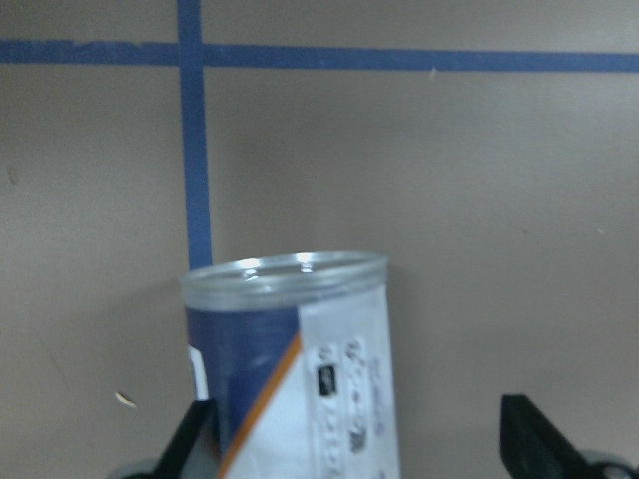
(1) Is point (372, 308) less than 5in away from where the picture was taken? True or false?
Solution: False.
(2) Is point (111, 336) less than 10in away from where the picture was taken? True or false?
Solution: True.
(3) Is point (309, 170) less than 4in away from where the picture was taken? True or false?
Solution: False.
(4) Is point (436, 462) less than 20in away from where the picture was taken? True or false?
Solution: True.
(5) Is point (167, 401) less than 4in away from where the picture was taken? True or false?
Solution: False.
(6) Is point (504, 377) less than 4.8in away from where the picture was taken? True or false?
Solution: False.
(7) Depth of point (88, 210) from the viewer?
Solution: I'd estimate 7.6in.
